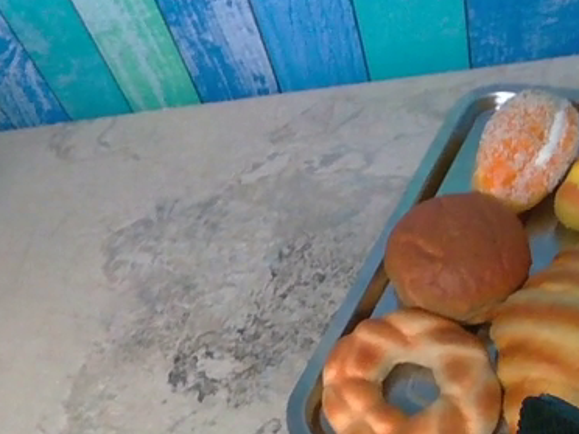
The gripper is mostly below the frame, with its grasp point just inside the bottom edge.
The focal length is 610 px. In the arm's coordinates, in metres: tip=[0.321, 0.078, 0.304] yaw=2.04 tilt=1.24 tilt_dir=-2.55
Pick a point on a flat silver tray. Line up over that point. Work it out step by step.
Flat silver tray: pixel (305, 416)
Going straight down, the gripper lands: below the picture
Offset right in the picture ~ -0.049 m
Offset up in the picture ~ 0.135 m
Picture right, in the arm's axes = (cos(yaw), sin(yaw)) = (cos(2.04), sin(2.04)) = (-0.452, 0.892)
Picture up, in the arm's axes = (-sin(yaw), cos(yaw)) = (-0.892, -0.452)
Move = offset right * picture right + offset up * picture up = -0.049 * (-0.452, 0.892) + 0.135 * (-0.892, -0.452) = (-0.098, -0.105) m
Goal = tip + move = (0.321, 0.078) + (-0.098, -0.105) = (0.223, -0.027) m
Length of the move = sqrt((-0.098)**2 + (-0.105)**2) = 0.144 m
Already lined up (within 0.02 m)? 0.144 >= 0.02, so no
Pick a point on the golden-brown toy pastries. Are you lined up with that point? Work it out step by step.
Golden-brown toy pastries: pixel (456, 257)
Going straight down, the gripper lands: below the picture
Offset right in the picture ~ 0.067 m
Offset up in the picture ~ 0.203 m
Picture right, in the arm's axes = (cos(yaw), sin(yaw)) = (cos(2.04), sin(2.04)) = (-0.452, 0.892)
Picture up, in the arm's axes = (-sin(yaw), cos(yaw)) = (-0.892, -0.452)
Move = offset right * picture right + offset up * picture up = 0.067 * (-0.452, 0.892) + 0.203 * (-0.892, -0.452) = (-0.211, -0.032) m
Goal = tip + move = (0.321, 0.078) + (-0.211, -0.032) = (0.110, 0.046) m
Length of the move = sqrt((-0.211)**2 + (-0.032)**2) = 0.213 m
Lined up (within 0.02 m)? 0.213 >= 0.02, so no
